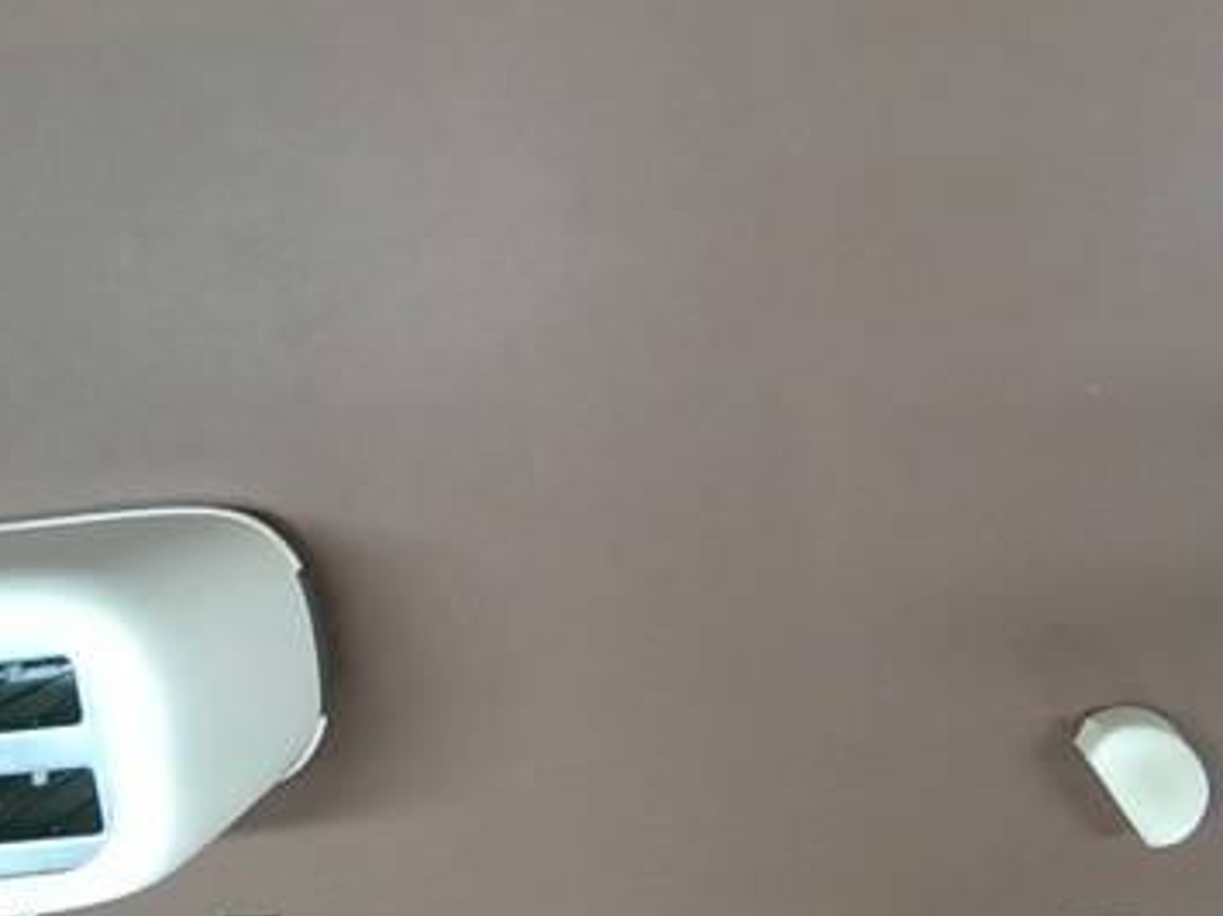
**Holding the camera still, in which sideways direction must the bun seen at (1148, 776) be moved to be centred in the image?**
left

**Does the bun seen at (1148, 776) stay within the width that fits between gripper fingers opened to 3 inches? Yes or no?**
yes

